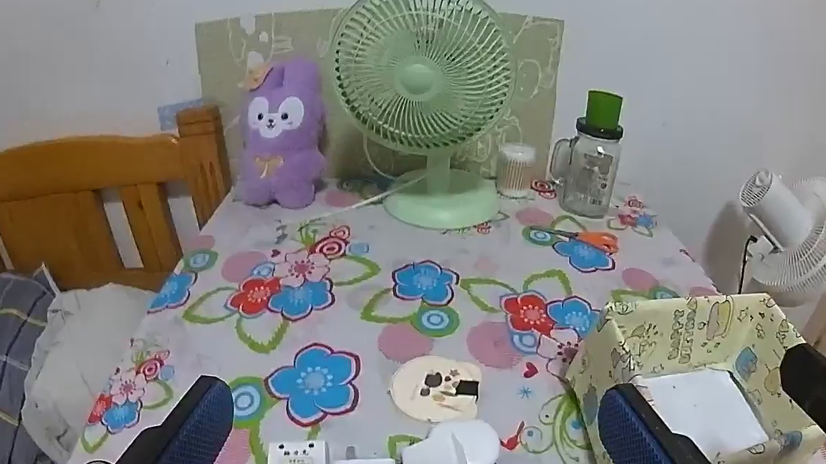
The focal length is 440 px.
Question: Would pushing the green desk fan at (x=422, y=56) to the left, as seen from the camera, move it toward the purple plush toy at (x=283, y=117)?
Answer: yes

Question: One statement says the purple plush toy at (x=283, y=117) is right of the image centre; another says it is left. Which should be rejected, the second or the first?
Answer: the first

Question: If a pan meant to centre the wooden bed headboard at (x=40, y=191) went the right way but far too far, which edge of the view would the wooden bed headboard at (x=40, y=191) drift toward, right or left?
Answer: right

